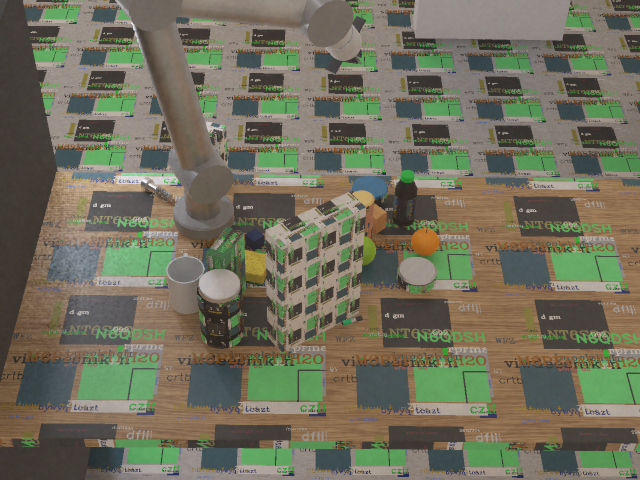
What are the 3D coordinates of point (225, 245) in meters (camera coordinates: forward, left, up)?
(2.099, 0.190, -0.011)

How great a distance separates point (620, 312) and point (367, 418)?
61.6 centimetres

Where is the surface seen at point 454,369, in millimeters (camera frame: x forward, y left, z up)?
(2106, -271, -261)

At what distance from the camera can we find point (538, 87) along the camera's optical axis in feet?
13.885

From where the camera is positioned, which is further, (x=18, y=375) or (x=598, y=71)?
(x=598, y=71)

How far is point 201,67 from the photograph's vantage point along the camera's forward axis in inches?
168.55

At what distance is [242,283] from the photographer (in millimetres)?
2215

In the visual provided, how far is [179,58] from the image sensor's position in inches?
79.91

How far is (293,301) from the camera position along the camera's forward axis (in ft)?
6.686

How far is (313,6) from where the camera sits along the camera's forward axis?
6.587 ft

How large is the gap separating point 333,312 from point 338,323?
4.6 cm

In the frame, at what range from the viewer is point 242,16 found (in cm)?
199.0

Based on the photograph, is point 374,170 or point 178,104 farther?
point 374,170

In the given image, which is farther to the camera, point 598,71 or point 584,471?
point 598,71

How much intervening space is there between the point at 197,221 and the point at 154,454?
0.905m

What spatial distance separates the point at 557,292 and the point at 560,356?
0.179 m

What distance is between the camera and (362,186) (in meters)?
2.442
